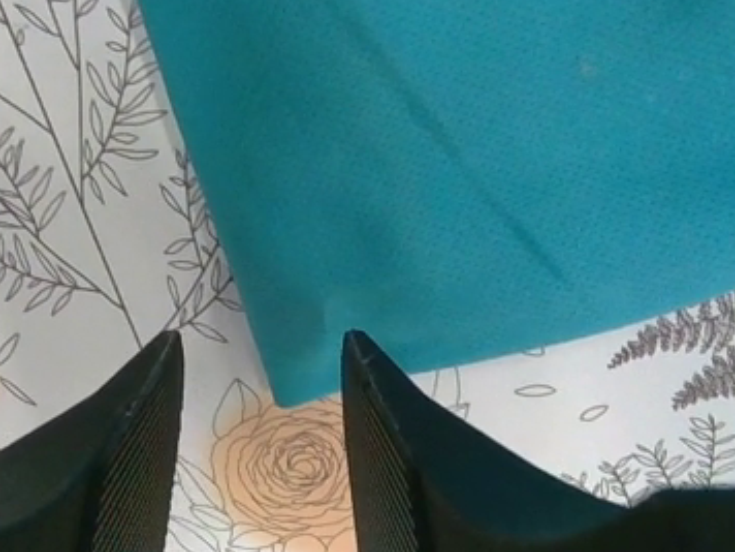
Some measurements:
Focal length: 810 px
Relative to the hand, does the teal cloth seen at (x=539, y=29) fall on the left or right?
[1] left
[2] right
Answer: [2] right
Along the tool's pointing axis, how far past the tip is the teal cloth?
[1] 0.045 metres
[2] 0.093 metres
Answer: [1] 0.045 metres
